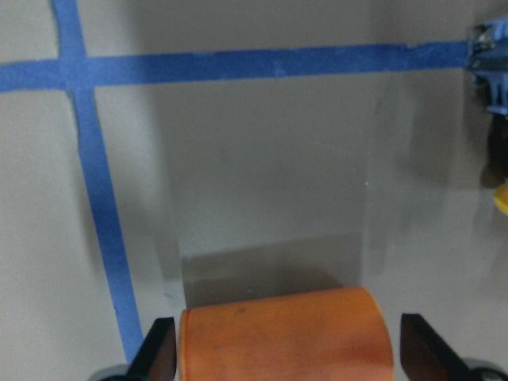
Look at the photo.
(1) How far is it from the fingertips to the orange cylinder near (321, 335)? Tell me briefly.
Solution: Distance from the fingertips to the orange cylinder: 0.024 m.
